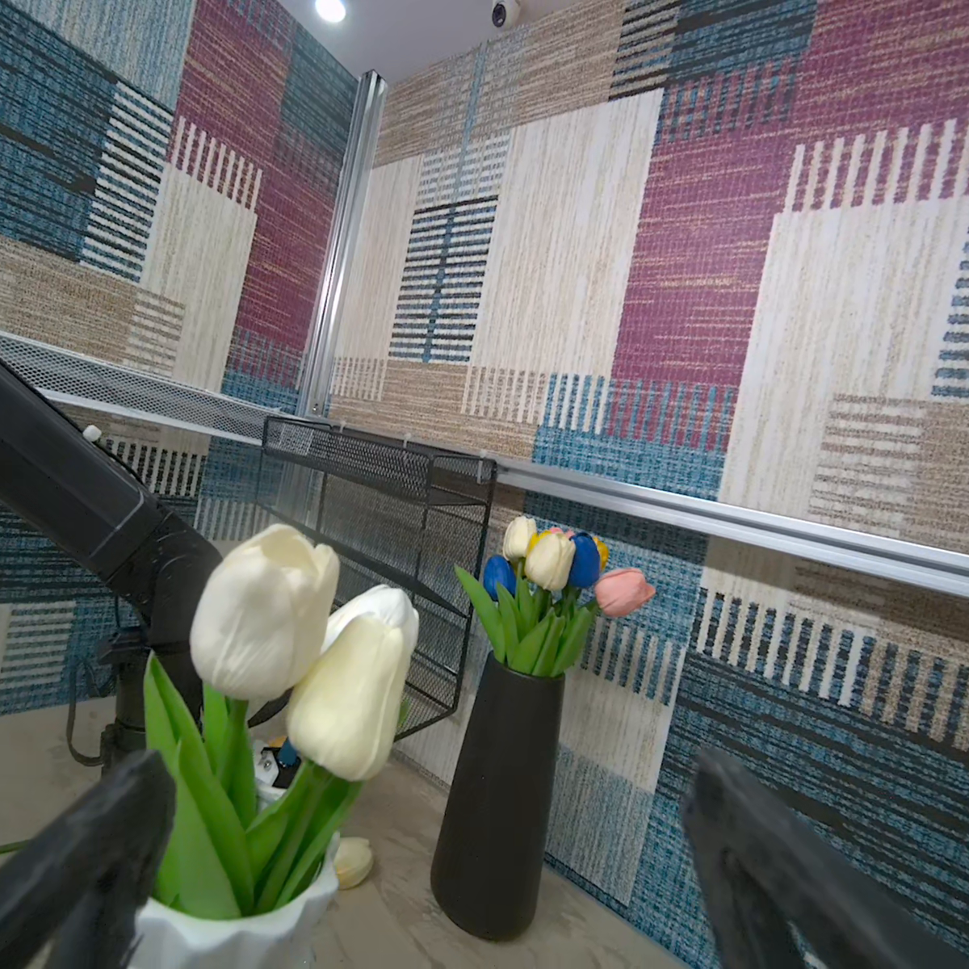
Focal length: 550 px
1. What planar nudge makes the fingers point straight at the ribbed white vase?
left by 0.044 m, down by 0.089 m
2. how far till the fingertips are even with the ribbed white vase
0.020 m
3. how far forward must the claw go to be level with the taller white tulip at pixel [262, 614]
0.049 m
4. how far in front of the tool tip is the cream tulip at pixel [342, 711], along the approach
0.045 m
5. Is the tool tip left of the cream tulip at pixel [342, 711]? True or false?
false
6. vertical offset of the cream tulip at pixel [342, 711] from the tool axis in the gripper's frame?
down by 0.033 m
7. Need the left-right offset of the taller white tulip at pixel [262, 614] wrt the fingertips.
left by 0.041 m
